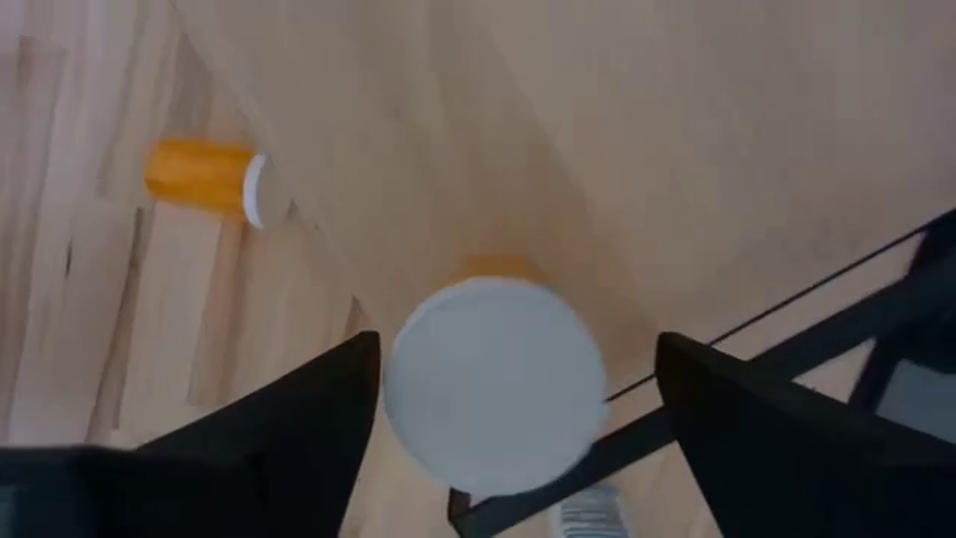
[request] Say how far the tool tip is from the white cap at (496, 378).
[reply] 0.014 m
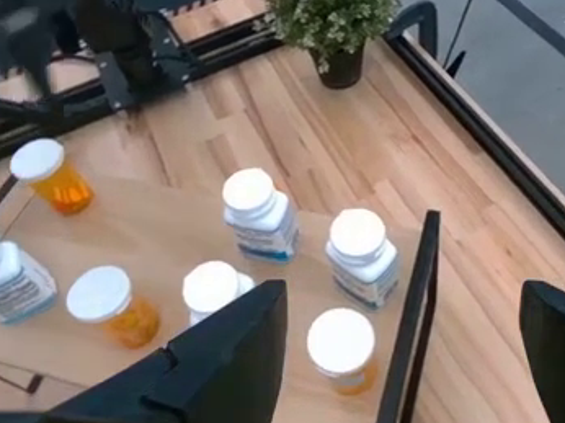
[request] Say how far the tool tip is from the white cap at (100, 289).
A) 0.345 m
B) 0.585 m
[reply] A
